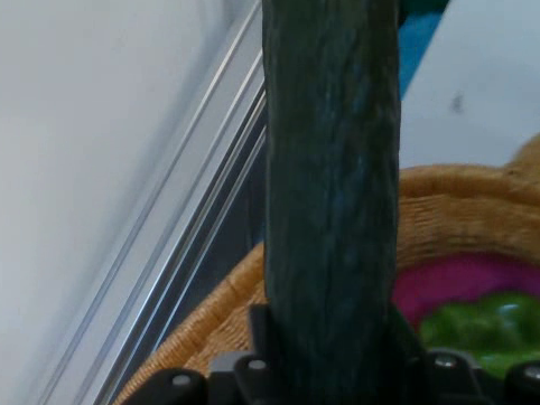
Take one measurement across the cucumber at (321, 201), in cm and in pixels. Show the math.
True size ~ 3.0 cm
Endpoints: (266, 202), (396, 201)
Size in pixels = sqrt((396 - 266)**2 + (202 - 201)**2) = 130 px
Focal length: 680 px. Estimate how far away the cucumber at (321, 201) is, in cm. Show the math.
Distance = focal length * true size / size in pixels = 680 * 3.0 / 130 = 15.7 cm
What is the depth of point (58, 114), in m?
0.519
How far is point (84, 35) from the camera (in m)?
0.513
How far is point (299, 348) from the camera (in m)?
0.160
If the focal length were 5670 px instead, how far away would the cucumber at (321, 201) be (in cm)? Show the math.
Distance = focal length * true size / size in pixels = 5670 * 3.0 / 130 = 130.8 cm
